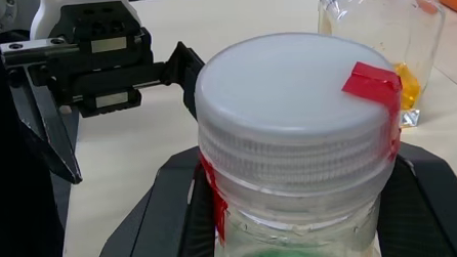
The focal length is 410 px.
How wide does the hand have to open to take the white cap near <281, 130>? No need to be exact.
Probably around 3 centimetres.
